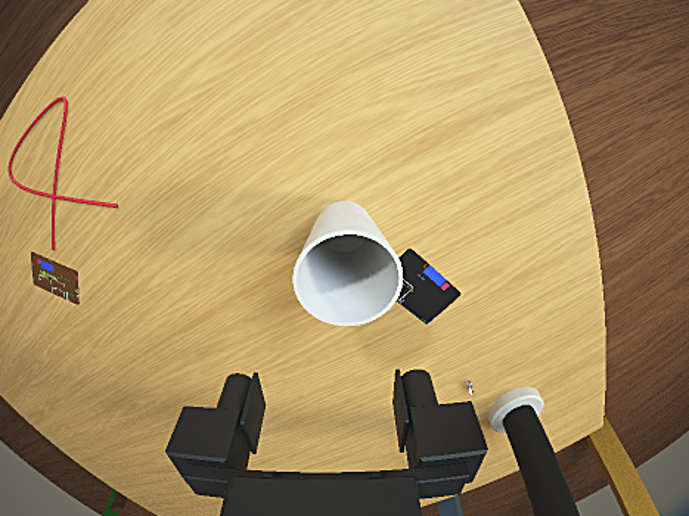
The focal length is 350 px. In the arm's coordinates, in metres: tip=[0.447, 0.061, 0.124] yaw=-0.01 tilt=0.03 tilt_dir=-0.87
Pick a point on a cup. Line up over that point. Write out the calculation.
Cup: pixel (347, 269)
Where the gripper would land: (329, 221)
Offset right in the image ≈ 0.014 m
Offset up in the image ≈ -0.036 m
Image right, in the arm's axes = (cos(yaw), sin(yaw)) = (cos(-0.01), sin(-0.01)) = (1.000, -0.010)
Image up, in the arm's axes = (-sin(yaw), cos(yaw)) = (0.010, 1.000)
Move = offset right × image right + offset up × image up = 0.014 × (1.000, -0.010) + (-0.036) × (0.010, 1.000) = (0.014, -0.036) m
New position = tip + move = (0.447, 0.061) + (0.014, -0.036) = (0.461, 0.025) m
Distance to move = √(0.014² + (-0.036)²) = 0.039 m
Already lined up (within 0.02 m)? 0.039 ≥ 0.02, so no
